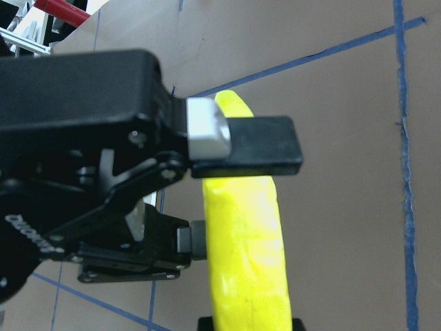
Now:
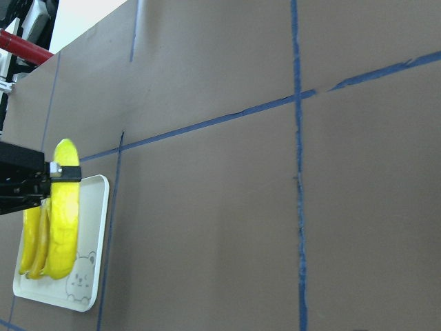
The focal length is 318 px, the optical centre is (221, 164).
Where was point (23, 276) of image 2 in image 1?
hidden
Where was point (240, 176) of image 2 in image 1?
[321, 126]
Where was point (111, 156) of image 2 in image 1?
hidden
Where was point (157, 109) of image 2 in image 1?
[214, 58]
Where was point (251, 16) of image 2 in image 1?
out of view
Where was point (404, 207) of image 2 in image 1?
out of view
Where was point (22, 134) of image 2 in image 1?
hidden
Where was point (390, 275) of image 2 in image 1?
out of view
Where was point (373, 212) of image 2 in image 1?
out of view
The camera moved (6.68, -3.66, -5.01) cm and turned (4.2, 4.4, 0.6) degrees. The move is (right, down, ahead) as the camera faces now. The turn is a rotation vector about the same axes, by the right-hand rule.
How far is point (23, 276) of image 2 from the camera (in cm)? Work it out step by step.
Match in image 1: hidden, so can't triangulate
Estimated depth ≈ 81.2 cm
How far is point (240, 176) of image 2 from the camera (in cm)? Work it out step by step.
Match in image 1: (321, 126)
Lens distortion: small
Corrected for the turn = (321, 126) rotated by (-4.2, -4.4, -0.6) degrees = (294, 149)
Shift in x = 294 - 240 = 54 px
Pixels from centre = 294 - 221 = 73 px
Depth = (focal length × move right - pixels from centre × move ahead) / shift = (318 × 6.68 - 73 × (-5.01)) / 54 = (2124.24 - (-365.73)) / 54 = 2489.97 / 54 = 46.1 cm
